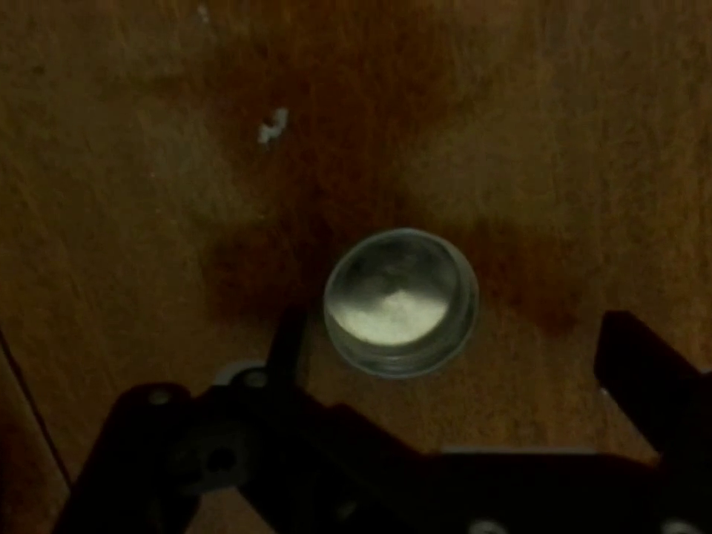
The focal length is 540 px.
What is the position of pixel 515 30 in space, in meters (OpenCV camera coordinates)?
(0.042, -0.062, 0.144)

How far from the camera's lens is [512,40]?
5.69 inches

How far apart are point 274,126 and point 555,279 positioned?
95 millimetres

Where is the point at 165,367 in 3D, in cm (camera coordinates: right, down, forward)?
(-5.7, 3.0, 16.1)

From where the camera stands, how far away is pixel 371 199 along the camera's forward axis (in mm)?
153

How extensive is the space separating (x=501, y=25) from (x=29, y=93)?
0.122 metres

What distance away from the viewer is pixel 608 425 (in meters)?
0.185

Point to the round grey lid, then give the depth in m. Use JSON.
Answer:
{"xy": [398, 302], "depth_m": 0.159}

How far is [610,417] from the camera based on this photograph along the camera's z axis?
185 mm

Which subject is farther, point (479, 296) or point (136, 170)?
point (479, 296)

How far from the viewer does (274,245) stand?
6.05 inches

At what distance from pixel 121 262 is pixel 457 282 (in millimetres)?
95

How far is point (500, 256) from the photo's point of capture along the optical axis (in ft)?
0.533

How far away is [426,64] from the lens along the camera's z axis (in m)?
0.144

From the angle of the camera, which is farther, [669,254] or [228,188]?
[669,254]

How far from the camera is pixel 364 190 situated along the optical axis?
0.498 feet
